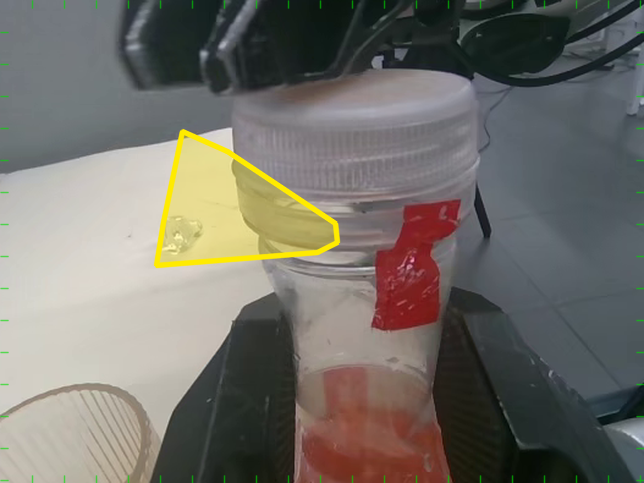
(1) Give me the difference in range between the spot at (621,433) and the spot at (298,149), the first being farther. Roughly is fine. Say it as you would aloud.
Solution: Twenty-nine centimetres.
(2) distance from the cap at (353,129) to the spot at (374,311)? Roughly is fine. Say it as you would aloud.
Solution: Three centimetres.
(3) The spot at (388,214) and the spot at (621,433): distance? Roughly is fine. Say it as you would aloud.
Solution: Thirty-eight centimetres.
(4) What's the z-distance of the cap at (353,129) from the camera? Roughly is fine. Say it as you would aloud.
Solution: Six centimetres.
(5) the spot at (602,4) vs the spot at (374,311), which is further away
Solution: The spot at (602,4).
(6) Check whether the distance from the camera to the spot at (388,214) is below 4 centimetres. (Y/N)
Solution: N.
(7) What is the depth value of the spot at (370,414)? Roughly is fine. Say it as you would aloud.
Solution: Eight centimetres.
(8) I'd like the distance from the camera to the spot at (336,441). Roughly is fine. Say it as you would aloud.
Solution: Nine centimetres.
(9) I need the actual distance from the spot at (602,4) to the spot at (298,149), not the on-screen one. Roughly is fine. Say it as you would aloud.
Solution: Twenty-five centimetres.
